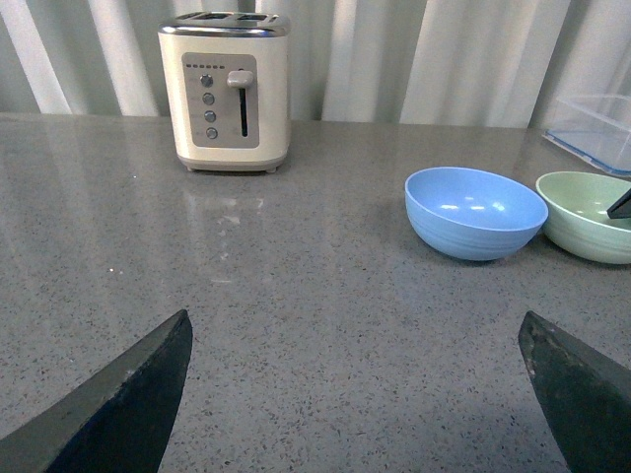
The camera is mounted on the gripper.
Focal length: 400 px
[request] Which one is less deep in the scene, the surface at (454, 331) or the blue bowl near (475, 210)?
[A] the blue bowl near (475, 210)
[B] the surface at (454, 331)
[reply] B
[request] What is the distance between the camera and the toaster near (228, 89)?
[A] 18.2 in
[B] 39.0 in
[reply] A
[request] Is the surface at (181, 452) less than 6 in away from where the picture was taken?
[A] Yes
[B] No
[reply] B
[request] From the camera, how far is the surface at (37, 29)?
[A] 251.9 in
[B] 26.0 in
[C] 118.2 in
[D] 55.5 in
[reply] B
